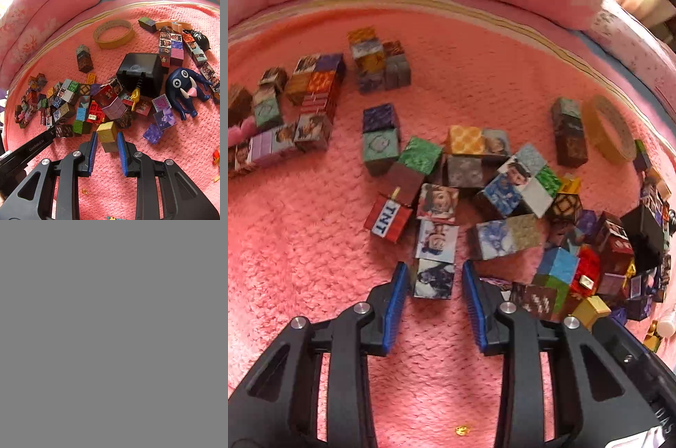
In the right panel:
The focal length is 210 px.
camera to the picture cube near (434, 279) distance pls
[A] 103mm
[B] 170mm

[A] 103mm

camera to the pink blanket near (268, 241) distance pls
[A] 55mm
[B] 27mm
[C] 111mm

[C] 111mm

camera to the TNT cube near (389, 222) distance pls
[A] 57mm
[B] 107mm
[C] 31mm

[B] 107mm

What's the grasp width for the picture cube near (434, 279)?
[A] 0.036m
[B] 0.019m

[B] 0.019m

